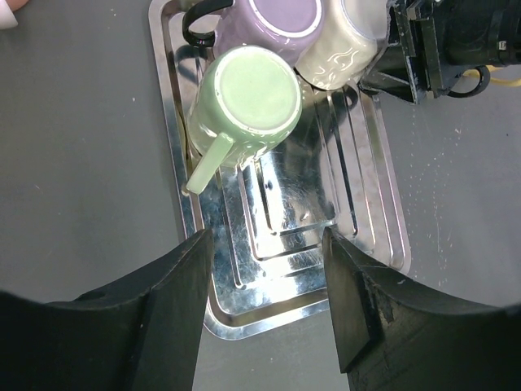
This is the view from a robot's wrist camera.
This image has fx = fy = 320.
Input: In an unaltered print of this photo, which half, right or left, should you tell a friend to check for the part of the steel tray located at column 383, row 244?
Output: right
Input: Turning the photo upside down by spinning it 180 degrees, on which side would the steel tray located at column 383, row 244 appear, left or right?
Output: left
